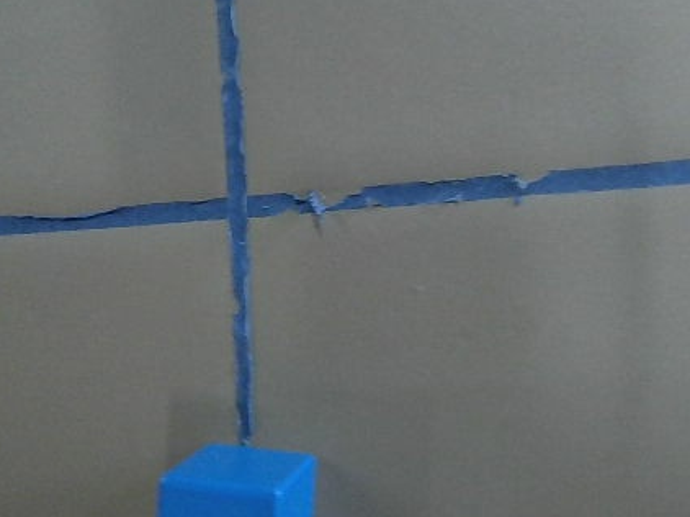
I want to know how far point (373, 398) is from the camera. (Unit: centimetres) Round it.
Approx. 33 centimetres

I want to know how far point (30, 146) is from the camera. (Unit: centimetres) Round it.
Approx. 37 centimetres

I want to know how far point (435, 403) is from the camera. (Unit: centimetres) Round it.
Approx. 32 centimetres

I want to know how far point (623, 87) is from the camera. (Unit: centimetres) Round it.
Approx. 30 centimetres

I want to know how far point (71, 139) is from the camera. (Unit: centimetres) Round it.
Approx. 36 centimetres

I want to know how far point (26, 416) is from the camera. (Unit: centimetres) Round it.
Approx. 37 centimetres

